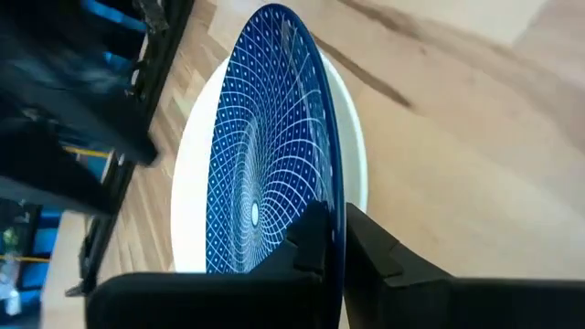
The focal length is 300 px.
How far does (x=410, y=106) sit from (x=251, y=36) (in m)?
0.099

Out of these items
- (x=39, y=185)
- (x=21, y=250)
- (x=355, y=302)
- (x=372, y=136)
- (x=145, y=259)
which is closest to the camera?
(x=355, y=302)

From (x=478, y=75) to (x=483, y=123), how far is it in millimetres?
25

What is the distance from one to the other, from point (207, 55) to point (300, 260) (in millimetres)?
372

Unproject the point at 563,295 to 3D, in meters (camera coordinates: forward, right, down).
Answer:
(0.033, 0.031, 0.015)

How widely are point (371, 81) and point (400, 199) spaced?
0.252 feet

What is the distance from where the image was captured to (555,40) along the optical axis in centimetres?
12.3

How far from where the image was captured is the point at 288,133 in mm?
147

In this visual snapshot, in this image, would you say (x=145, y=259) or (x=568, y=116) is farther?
(x=145, y=259)

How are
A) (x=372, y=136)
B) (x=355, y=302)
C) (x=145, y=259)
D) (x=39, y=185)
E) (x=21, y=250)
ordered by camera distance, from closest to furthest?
(x=355, y=302) < (x=39, y=185) < (x=372, y=136) < (x=145, y=259) < (x=21, y=250)

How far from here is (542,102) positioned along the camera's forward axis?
0.405 feet

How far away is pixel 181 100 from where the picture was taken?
16.72 inches

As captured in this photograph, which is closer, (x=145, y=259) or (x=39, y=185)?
(x=39, y=185)

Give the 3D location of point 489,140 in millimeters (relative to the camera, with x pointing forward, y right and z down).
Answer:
(136, 90, -13)

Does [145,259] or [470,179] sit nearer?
[470,179]

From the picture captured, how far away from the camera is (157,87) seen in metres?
0.481

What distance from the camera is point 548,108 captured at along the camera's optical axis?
12.2 cm

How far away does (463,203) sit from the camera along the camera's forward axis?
0.141m

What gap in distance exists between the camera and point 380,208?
0.567 ft

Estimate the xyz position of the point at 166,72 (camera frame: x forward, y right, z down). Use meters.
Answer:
(0.476, -0.208, -0.153)

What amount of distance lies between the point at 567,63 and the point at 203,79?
1.156ft

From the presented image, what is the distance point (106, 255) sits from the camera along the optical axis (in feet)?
2.059
